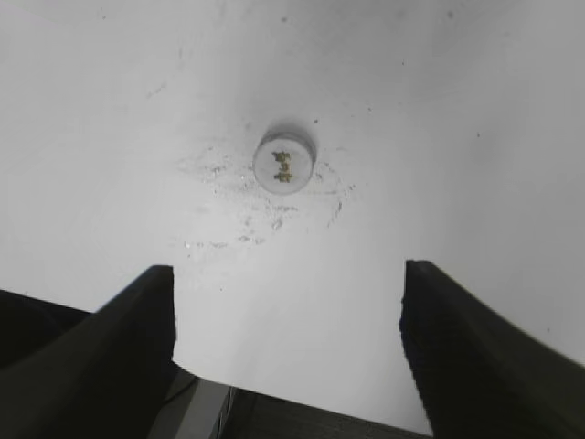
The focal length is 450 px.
Prompt: To point the jaws dead-on at the cap at (284, 161), how much should they move horizontally and vertically in the end effector's frame in millimetres?
Response: left 1, then up 5

Prompt: Along the approach vector, what's the offset from the TCP to the cap at (284, 161) in millimetres?
Response: 96

